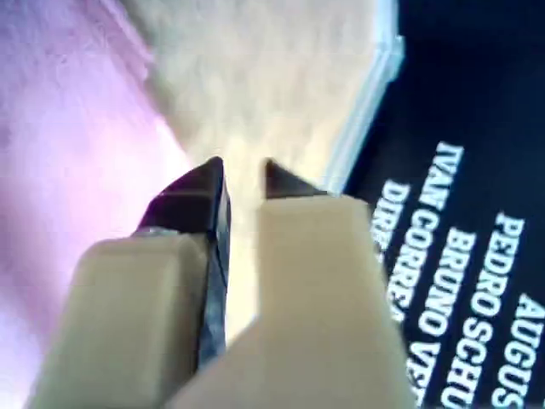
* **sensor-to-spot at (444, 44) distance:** 505 millimeters
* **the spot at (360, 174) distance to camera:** 467 millimeters
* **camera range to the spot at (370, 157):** 471 millimeters
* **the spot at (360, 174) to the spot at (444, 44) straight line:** 195 millimeters
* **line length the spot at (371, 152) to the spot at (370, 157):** 6 millimeters
